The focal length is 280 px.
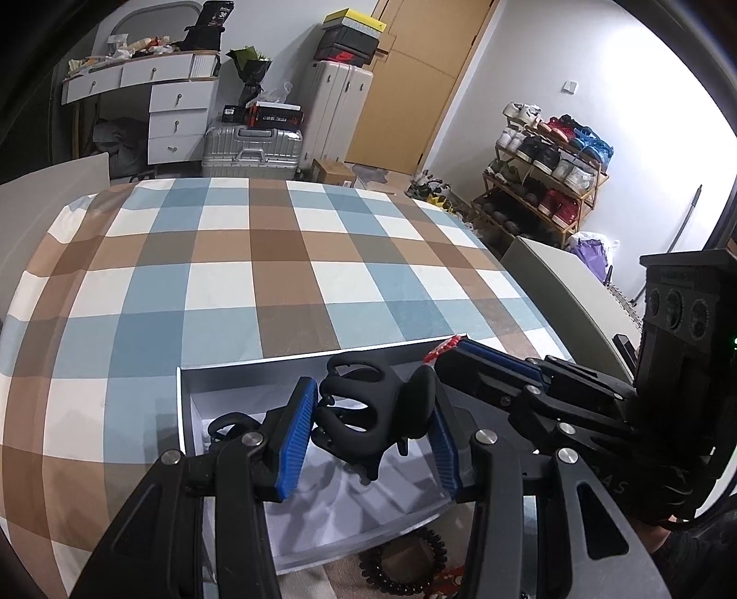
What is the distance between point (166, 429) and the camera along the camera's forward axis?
135 mm

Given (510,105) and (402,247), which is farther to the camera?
(510,105)

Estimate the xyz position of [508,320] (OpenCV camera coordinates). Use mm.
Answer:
(184, 7, 345)

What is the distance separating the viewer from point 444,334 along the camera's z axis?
0.284 metres

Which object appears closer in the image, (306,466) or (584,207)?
(306,466)

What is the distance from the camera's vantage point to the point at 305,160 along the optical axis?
4.520 ft

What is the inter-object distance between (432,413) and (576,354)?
0.424 meters

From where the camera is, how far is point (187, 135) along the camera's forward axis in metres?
1.015

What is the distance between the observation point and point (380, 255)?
347 millimetres

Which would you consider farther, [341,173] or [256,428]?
[341,173]

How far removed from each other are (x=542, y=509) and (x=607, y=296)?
0.716m

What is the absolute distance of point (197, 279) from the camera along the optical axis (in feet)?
0.743

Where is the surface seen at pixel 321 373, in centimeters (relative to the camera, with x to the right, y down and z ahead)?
(-2.6, 3.2, 15.2)

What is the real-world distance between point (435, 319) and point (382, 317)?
0.064 metres

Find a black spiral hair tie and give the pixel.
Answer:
(406, 562)

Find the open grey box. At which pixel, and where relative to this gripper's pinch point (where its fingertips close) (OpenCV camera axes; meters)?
(184,406), offset (-0.084, 0.007, -0.026)

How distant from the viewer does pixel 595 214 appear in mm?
1097

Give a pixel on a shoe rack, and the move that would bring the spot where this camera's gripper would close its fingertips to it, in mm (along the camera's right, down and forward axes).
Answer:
(548, 180), offset (995, -781, 1080)

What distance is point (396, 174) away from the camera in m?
2.163

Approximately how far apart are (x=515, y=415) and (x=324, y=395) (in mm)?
82
